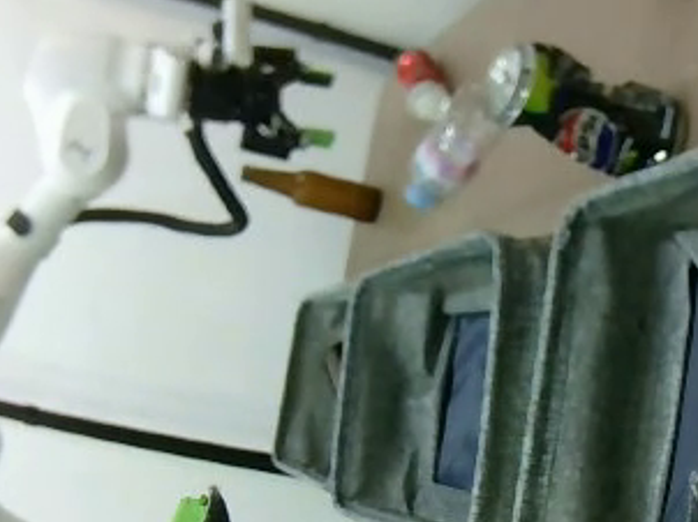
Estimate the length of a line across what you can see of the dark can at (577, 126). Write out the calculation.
True span ≈ 5.0 cm
Edges: (567, 152), (596, 82)
Span in the image = √((596 - 567)² + (152 - 82)²) = 76 px
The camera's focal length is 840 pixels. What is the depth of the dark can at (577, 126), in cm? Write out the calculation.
Distance = focal length · true span / span in the image = 840 · 5.0 / 76 = 55.3 cm
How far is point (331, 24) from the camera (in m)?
2.050
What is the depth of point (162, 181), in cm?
162.4
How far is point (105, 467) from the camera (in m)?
1.427
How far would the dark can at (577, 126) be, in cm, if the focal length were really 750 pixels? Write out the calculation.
Distance = focal length · true span / span in the image = 750 · 5.0 / 76 = 49.3 cm
